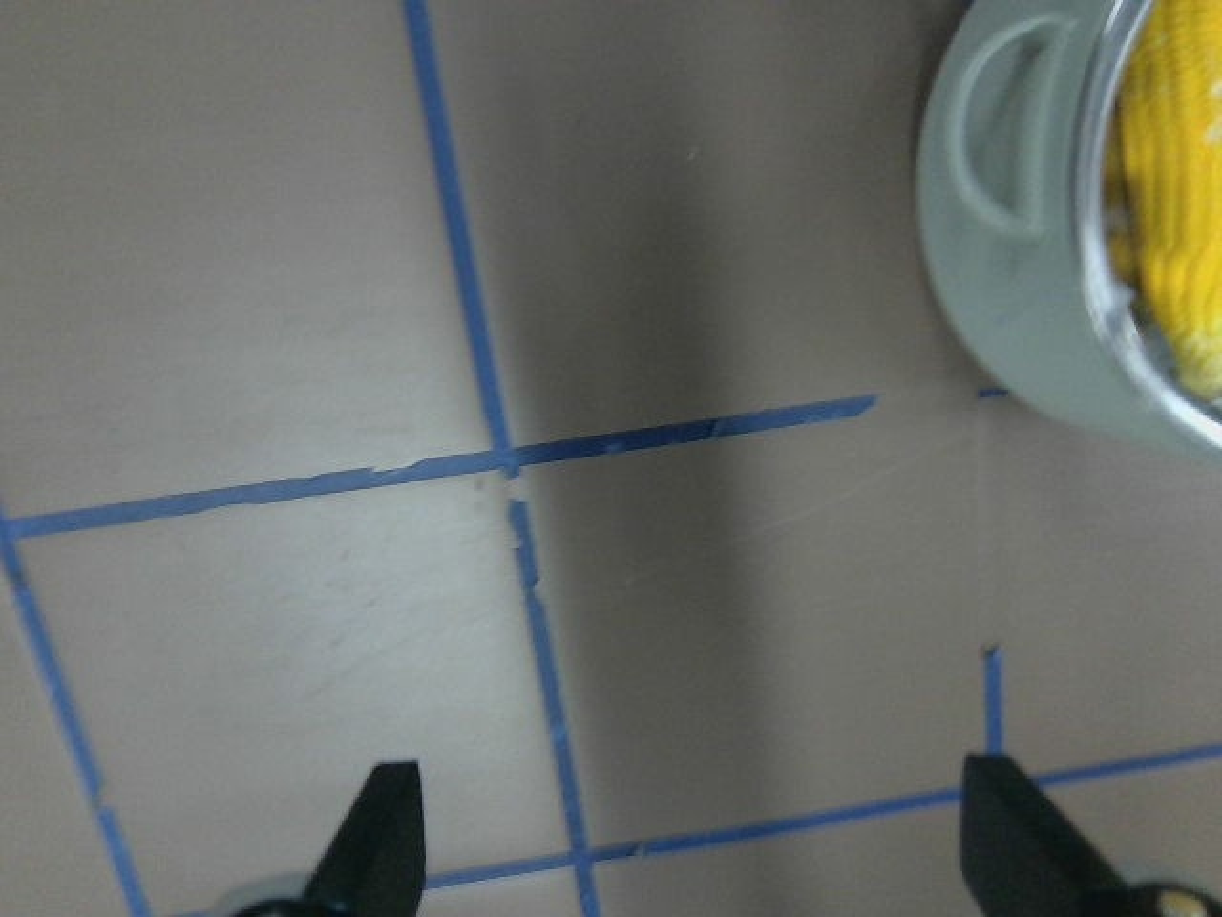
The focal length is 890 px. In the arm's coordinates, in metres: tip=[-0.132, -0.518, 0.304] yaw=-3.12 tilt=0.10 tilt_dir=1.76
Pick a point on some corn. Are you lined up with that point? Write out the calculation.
Corn: at (1169, 113)
Where the gripper would land: (633, 449)
Gap right in the image ≈ 0.195 m
Gap up in the image ≈ 0.142 m
Image right, in the arm's axes = (cos(yaw), sin(yaw)) = (cos(-3.12), sin(-3.12)) = (-1.000, -0.022)
Image up, in the arm's axes = (-sin(yaw), cos(yaw)) = (0.022, -1.000)
Move = gap right × image right + gap up × image up = 0.195 × (-1.000, -0.022) + 0.142 × (0.022, -1.000) = (-0.192, -0.146) m
New position = tip + move = (-0.132, -0.518) + (-0.192, -0.146) = (-0.324, -0.664) m
Length of the move = √((-0.192)² + (-0.146)²) = 0.241 m
Lined up (within 0.02 m)? 0.241 ≥ 0.02, so no
